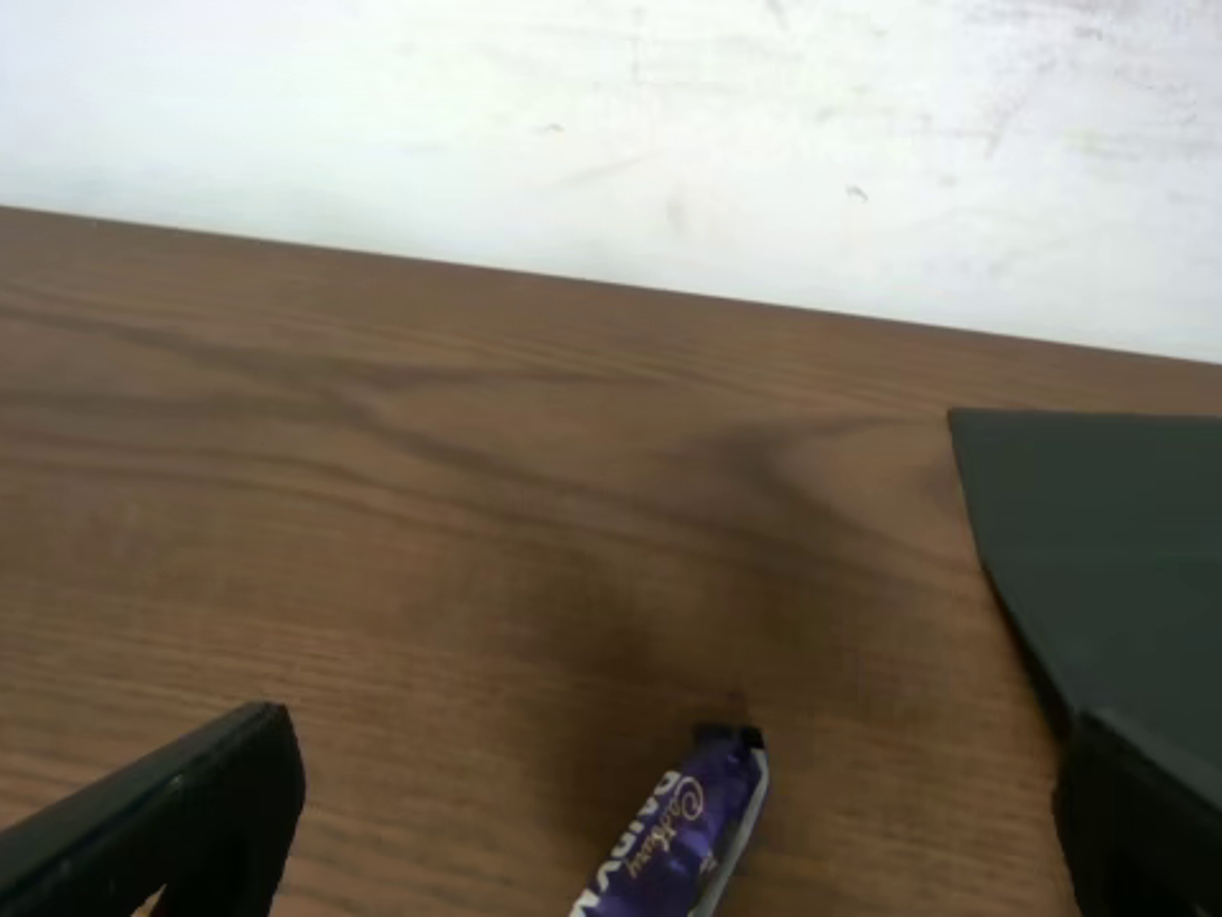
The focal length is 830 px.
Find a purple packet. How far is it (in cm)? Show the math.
Location: (663, 874)
Opposite edges: (643, 809), (731, 869)
Span in pixels = sqrt((731 - 643)^2 + (869 - 809)^2) = 107 px
Physical span ≈ 3.2 cm
Distance = focal length * physical span / span in pixels = 830 * 3.2 / 107 = 24.8 cm
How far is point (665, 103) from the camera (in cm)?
38.8
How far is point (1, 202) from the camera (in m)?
0.494
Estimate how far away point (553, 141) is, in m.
0.411
